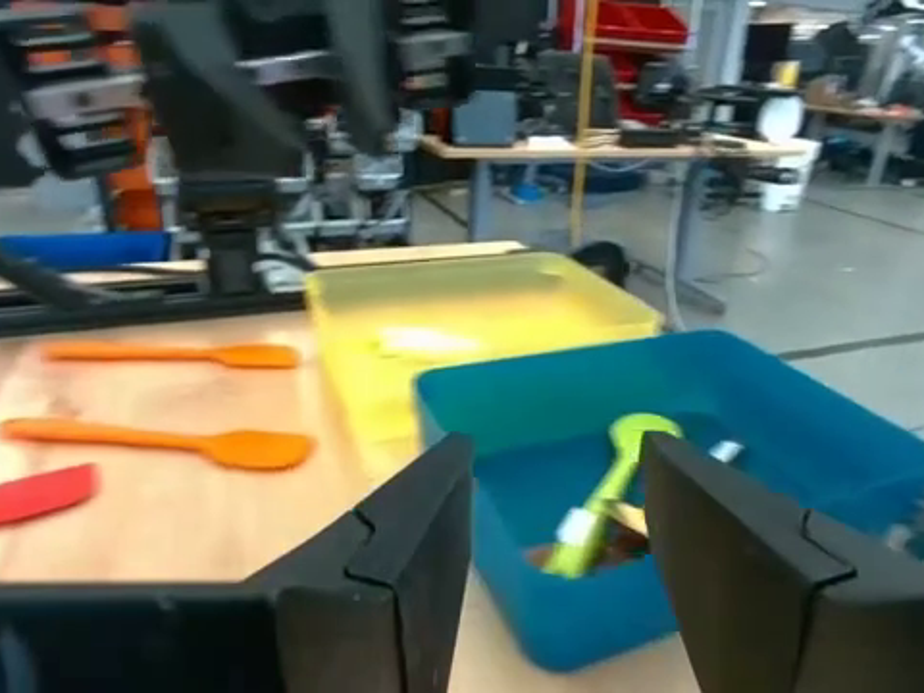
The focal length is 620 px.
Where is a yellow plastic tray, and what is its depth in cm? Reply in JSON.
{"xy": [410, 318], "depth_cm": 59.1}
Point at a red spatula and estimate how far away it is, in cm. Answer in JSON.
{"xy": [39, 493], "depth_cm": 35.8}
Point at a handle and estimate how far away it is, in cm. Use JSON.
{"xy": [22, 430], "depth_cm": 40.9}
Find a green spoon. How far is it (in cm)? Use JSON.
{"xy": [582, 528], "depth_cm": 33.2}
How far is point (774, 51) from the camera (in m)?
5.043
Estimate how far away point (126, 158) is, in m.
0.246
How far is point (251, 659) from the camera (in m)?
0.035
